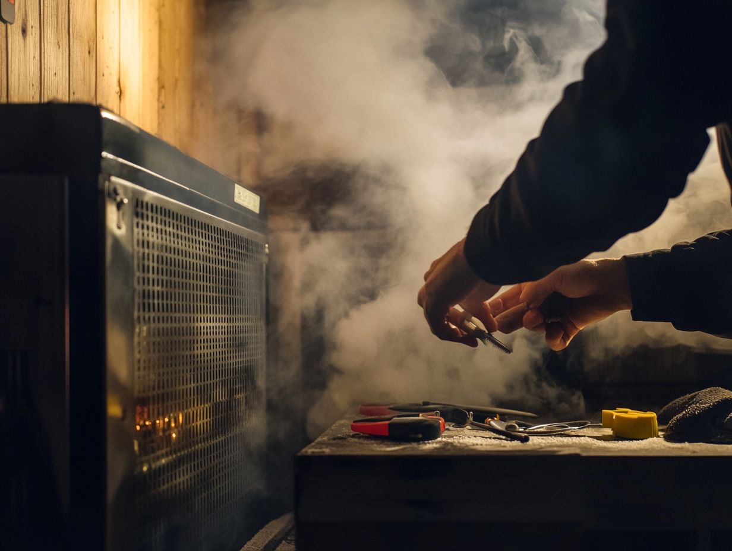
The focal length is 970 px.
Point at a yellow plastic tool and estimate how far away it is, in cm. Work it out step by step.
Pixel: (631, 423)
Endpoints: (602, 418), (657, 428)
Span in pixels = √((657 - 602)² + (428 - 418)²) = 56 px
Real span ≈ 7.1 cm
Distance from the camera = focal length · real span / span in pixels = 970 · 7.1 / 56 = 123.0 cm
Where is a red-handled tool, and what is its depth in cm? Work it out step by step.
Pixel: (401, 427)
Endpoints: (350, 426), (444, 427)
Span in pixels = √((444 - 350)² + (427 - 426)²) = 94 px
Real span ≈ 11.6 cm
Distance from the camera = focal length · real span / span in pixels = 970 · 11.6 / 94 = 119.7 cm
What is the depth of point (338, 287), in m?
1.685
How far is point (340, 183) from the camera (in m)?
1.696
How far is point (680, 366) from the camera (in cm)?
164.9
